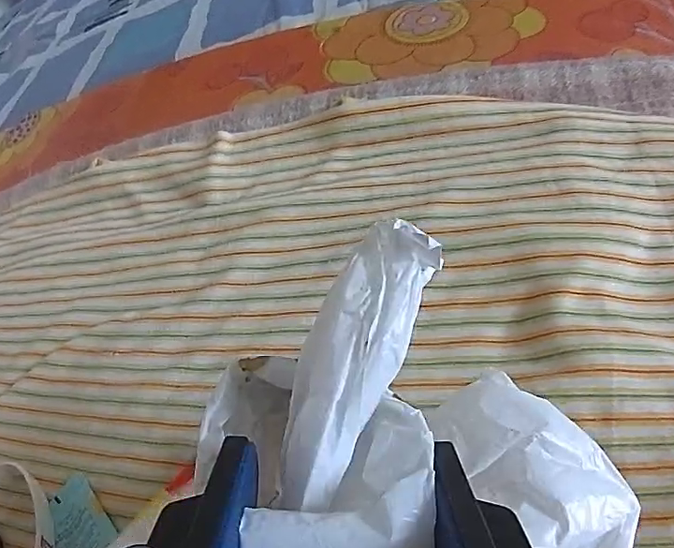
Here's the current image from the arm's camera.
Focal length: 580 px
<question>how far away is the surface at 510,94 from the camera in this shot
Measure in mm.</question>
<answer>297 millimetres</answer>
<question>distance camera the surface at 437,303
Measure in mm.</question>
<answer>238 millimetres</answer>
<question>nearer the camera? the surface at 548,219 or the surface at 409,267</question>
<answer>the surface at 409,267</answer>
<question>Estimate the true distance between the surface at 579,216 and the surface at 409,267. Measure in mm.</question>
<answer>150 millimetres</answer>
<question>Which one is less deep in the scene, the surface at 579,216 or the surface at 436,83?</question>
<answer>the surface at 579,216</answer>
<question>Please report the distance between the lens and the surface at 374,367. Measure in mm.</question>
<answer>117 millimetres</answer>
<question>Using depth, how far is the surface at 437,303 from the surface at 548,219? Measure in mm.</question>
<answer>63 millimetres</answer>
